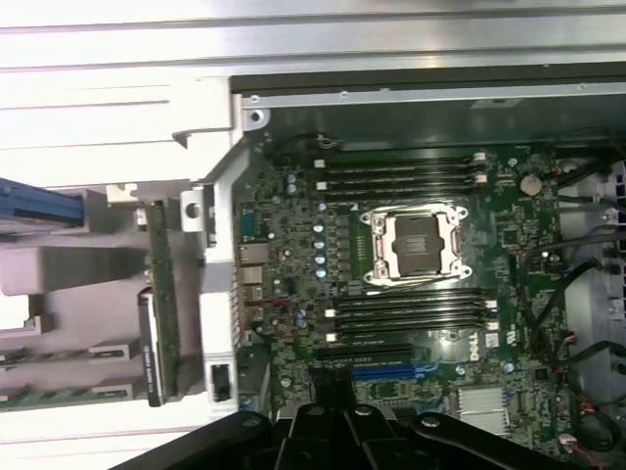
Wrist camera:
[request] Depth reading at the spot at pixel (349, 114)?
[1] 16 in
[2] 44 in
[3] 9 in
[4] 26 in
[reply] 3
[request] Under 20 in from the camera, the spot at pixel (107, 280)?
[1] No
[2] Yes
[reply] 2
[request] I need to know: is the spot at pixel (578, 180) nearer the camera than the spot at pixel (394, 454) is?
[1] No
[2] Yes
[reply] 1
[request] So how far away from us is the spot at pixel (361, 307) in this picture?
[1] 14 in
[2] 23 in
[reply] 1
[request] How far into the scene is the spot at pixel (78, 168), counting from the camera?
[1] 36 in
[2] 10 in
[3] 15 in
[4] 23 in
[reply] 3
